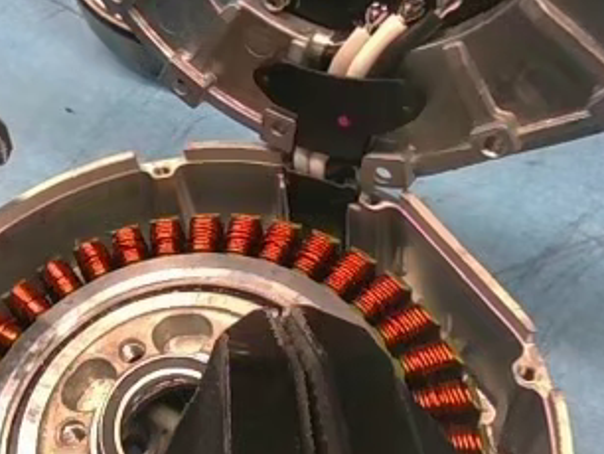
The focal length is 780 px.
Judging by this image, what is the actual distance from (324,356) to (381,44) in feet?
0.144

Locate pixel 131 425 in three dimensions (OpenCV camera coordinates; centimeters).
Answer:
(-2.3, 2.7, 10.4)

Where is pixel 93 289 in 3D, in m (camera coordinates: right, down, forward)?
(-0.032, 0.010, 0.117)

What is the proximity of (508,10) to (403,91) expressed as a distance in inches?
0.66

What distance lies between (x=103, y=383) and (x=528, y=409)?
5.6 centimetres

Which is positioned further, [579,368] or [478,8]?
[579,368]

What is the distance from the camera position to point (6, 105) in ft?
0.600

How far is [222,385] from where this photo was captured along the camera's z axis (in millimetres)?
78

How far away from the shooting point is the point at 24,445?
100 millimetres

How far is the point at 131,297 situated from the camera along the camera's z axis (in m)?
0.115

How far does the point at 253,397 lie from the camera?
7.6 centimetres

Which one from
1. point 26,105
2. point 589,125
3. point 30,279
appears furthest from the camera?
point 26,105

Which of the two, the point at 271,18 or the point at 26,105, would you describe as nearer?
the point at 271,18

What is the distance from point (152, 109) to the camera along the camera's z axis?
0.590 ft

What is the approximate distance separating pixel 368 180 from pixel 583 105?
0.031 metres

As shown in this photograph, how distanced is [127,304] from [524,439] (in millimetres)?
58

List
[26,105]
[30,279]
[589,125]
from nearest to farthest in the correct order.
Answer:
1. [589,125]
2. [30,279]
3. [26,105]

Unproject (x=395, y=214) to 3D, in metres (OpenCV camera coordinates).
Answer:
(0.014, -0.002, 0.119)

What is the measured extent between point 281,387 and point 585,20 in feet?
0.177

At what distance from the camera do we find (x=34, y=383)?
0.107 metres

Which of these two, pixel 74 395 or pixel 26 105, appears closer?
pixel 74 395

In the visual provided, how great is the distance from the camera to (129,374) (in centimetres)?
10.7

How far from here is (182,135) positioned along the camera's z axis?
17.5 cm
